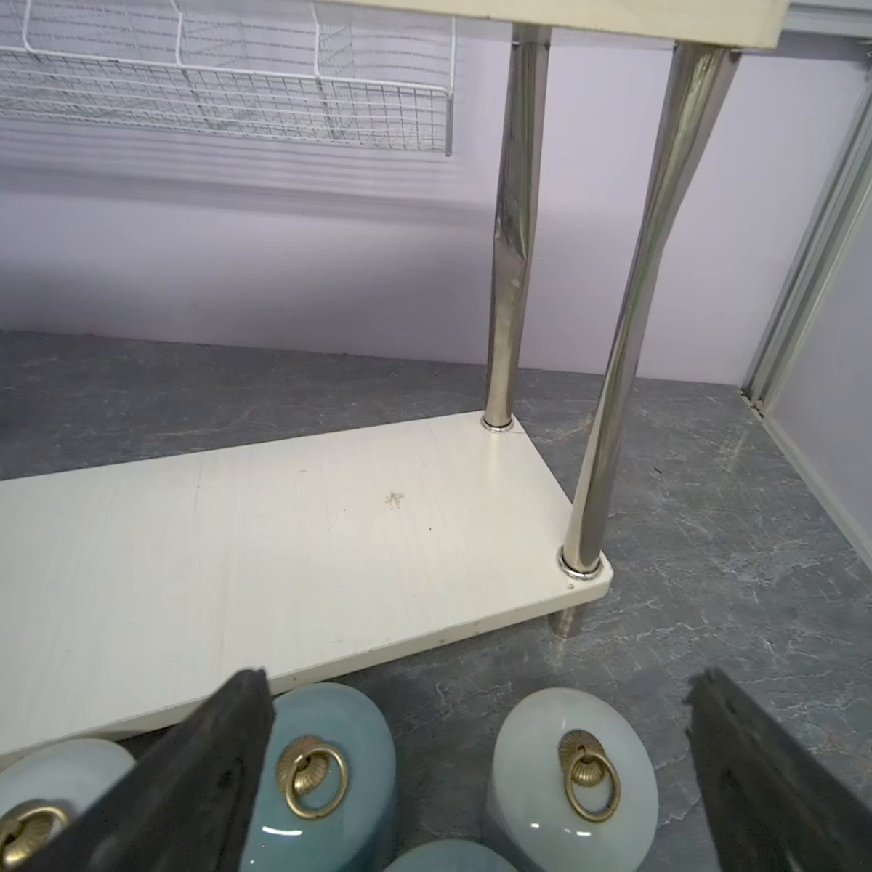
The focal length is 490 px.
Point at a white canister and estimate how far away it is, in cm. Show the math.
Pixel: (573, 788)
Opposite edges: (490, 780), (655, 780)
Size in pixels = 655 - 490 = 165 px
Real size ≈ 7.6 cm
Depth = focal length * real size / size in pixels = 490 * 7.6 / 165 = 22.6 cm
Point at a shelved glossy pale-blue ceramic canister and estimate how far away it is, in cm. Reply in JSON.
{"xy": [326, 794], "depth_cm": 20.4}
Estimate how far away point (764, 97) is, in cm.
51.7
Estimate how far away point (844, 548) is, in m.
0.469
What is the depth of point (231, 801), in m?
0.085
